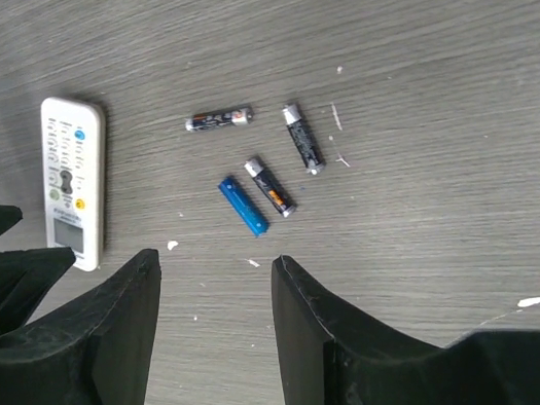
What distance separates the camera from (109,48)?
292 mm

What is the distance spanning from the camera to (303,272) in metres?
0.122

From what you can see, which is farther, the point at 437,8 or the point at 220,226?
the point at 220,226

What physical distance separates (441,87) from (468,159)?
4.0 centimetres

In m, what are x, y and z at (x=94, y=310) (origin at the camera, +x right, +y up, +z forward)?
(-0.037, -0.023, 0.088)

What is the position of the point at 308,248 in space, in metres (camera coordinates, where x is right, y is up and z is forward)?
(0.024, -0.030, 0.290)

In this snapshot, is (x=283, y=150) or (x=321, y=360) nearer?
(x=321, y=360)

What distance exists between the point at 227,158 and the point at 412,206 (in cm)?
11.6

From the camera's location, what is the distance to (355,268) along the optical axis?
283 mm

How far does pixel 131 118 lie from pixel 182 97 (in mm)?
46

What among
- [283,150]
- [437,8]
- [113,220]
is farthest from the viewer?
[113,220]

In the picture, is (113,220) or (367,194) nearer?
(367,194)

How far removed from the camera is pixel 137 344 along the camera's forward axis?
105 mm

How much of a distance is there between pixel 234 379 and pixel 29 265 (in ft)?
0.590

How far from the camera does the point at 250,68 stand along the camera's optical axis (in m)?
0.264

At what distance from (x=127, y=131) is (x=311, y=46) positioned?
0.466ft

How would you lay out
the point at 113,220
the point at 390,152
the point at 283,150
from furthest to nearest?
the point at 113,220 > the point at 283,150 > the point at 390,152

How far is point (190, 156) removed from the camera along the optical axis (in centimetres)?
29.7

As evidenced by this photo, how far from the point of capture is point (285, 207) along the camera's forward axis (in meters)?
0.276

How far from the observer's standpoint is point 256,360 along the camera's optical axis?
0.337 meters

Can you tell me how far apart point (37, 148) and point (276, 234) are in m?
0.209

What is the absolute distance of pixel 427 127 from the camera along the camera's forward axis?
9.56 inches

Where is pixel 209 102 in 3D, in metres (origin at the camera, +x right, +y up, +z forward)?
(-0.039, 0.063, 0.280)
